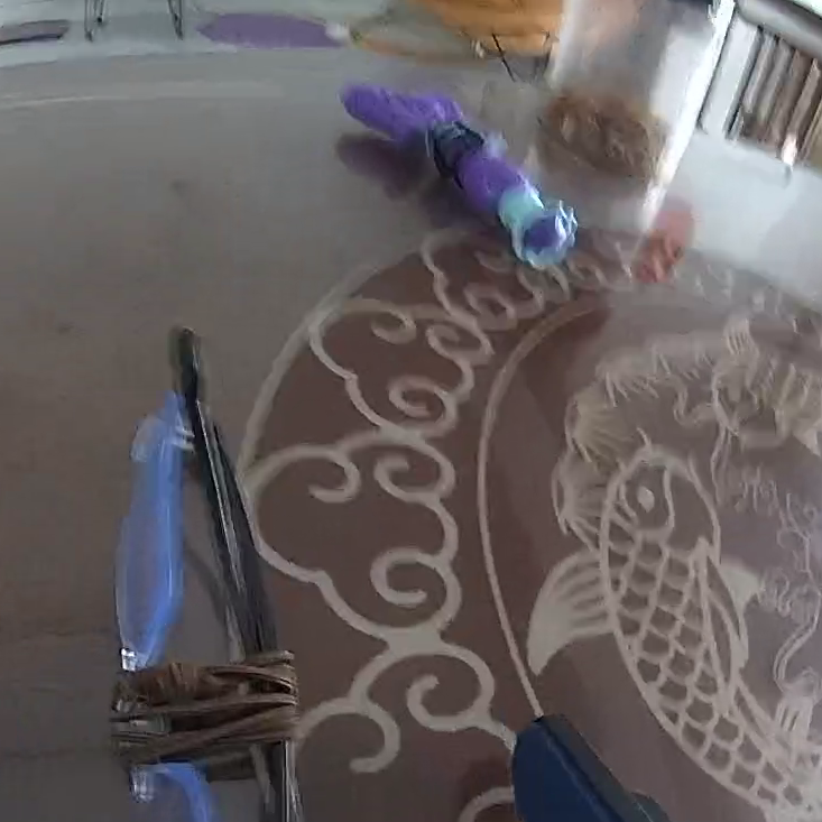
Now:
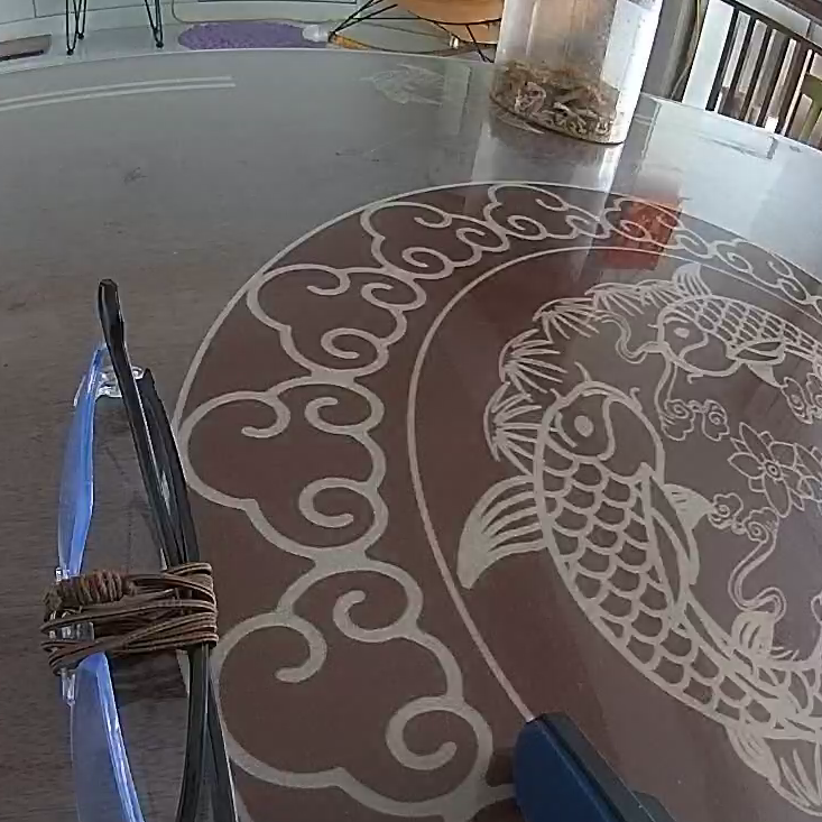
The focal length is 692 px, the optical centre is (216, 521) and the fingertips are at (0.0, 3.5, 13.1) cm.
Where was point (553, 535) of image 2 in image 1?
[617, 617]
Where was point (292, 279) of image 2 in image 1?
[356, 321]
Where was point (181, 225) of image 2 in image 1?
[235, 249]
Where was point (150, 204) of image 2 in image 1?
[198, 224]
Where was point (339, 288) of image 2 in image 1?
[404, 334]
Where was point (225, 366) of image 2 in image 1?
[291, 416]
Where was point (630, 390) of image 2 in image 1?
[687, 459]
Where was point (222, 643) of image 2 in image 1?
[298, 733]
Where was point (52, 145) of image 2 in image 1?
[94, 145]
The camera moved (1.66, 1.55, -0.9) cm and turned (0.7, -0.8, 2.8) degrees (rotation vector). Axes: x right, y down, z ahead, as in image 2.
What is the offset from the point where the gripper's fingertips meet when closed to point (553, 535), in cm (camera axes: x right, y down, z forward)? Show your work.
In image 1: (617, 617)
Lens distortion: too large to triangulate
Depth ≈ 14.2 cm
Right of the camera ≈ 7.6 cm
Down from the camera ≈ 0.3 cm
From the fingertips = (right, down, depth) - fingertips = (7.6, 0.3, 14.2) - (0.0, 3.5, 13.1) = (7.6, -3.2, 1.1) cm
Is that point where the fingertips would close? no
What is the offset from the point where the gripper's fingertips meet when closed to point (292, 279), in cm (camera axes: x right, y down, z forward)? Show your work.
In image 1: (356, 321)
Lens distortion: small
With the camera's turn undone = (356, 321) rotated by (-0.7, 0.8, -2.8) degrees = (356, 323)
Shift in x = 356 - 292 = 64 px
Pixels from centre = 356 - 216 = 140 px
Depth = (focal length * move right - pixels from centre * move ahead) / shift = (692 * 1.66 - 140 * (-0.9)) / 64 = (1148.72 - (-126)) / 64 = 1274.72 / 64 = 19.9 cm
Right of the camera ≈ 2.3 cm
Down from the camera ≈ -7.4 cm
From the fingertips = (right, down, depth) - fingertips = (2.3, -7.4, 19.9) - (0.0, 3.5, 13.1) = (2.3, -10.9, 6.8) cm
Is that point where the fingertips would close? no
